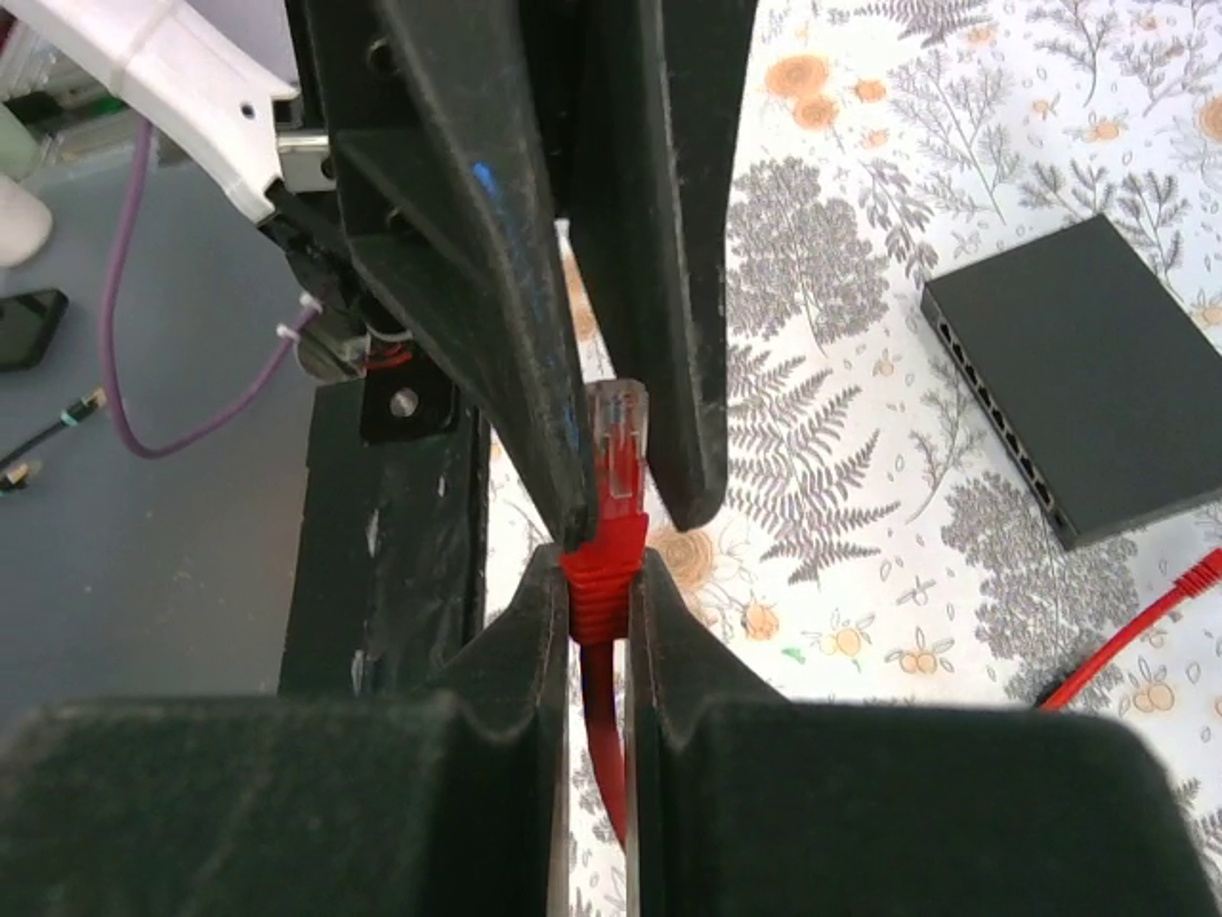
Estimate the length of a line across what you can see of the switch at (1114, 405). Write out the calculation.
Physical size ≈ 15.8 cm
Edge pixels: (1019, 247), (1178, 510)
Apparent size = √((1178 − 1019)² + (510 − 247)²) = 307 px
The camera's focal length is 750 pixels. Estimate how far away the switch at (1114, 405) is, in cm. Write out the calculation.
Depth = focal length × physical size / apparent size = 750 × 15.8 / 307 = 38.6 cm
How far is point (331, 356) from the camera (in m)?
0.53
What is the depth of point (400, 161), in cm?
12.3
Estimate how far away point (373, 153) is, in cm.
12.3
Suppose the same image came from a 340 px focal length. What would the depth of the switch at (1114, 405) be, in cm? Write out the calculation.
Depth = focal length × physical size / apparent size = 340 × 15.8 / 307 = 17.5 cm
